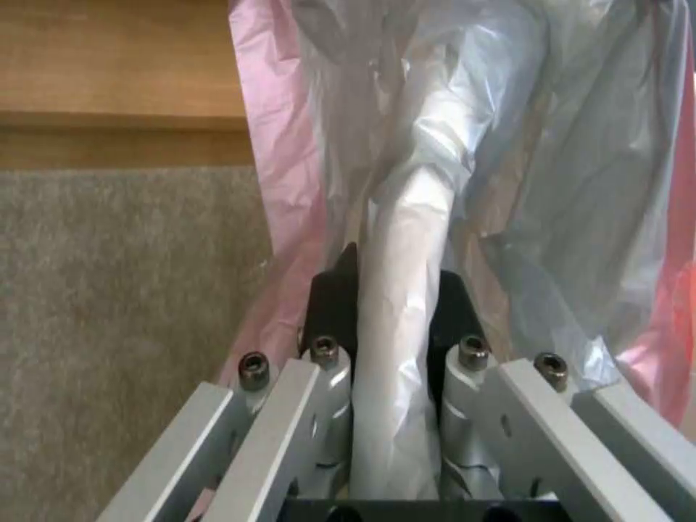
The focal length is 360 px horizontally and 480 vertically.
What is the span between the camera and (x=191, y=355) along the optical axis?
11.26 inches

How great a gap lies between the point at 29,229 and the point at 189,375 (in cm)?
15.2

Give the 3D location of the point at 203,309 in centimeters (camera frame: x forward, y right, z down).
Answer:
(29.8, -12.2, 3.1)

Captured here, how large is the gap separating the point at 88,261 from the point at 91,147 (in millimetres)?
74

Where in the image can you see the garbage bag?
[441, 144]

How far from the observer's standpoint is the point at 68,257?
0.918ft

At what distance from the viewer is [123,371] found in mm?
269

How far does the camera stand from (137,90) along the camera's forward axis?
286 mm

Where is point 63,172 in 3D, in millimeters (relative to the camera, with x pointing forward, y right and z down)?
(294, -239, -55)

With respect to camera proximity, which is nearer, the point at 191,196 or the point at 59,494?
the point at 59,494

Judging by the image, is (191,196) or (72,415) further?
(191,196)

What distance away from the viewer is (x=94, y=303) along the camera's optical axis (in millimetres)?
276

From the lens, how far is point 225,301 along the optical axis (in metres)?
0.305

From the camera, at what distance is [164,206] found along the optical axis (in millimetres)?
312

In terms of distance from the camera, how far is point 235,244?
322 mm

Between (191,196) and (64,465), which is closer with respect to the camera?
(64,465)

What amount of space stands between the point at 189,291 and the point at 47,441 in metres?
0.120

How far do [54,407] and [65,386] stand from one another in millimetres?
12
